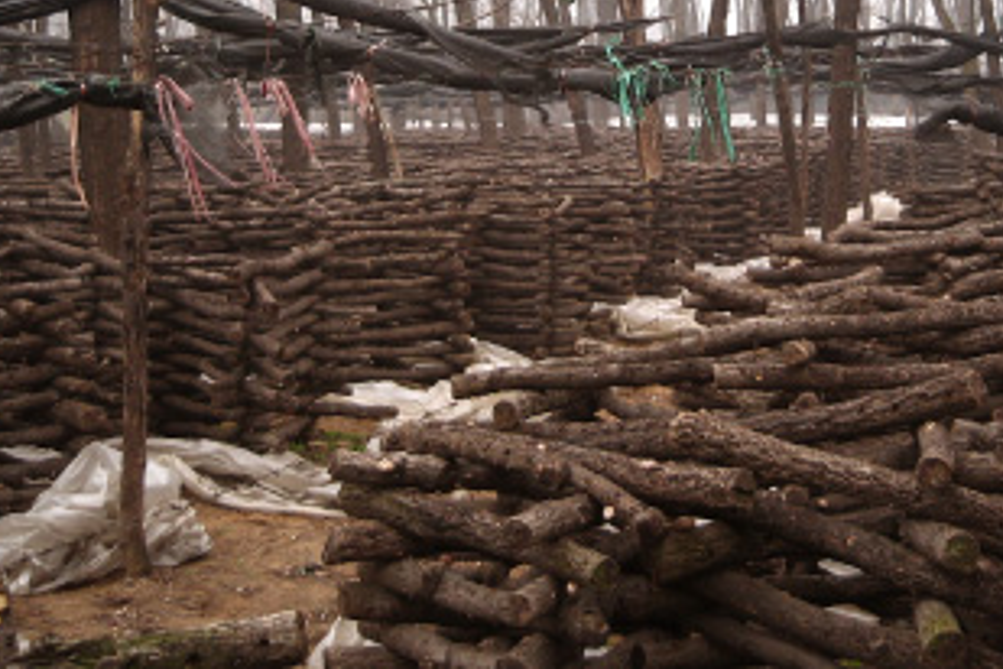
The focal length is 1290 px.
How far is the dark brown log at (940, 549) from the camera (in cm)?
291.4
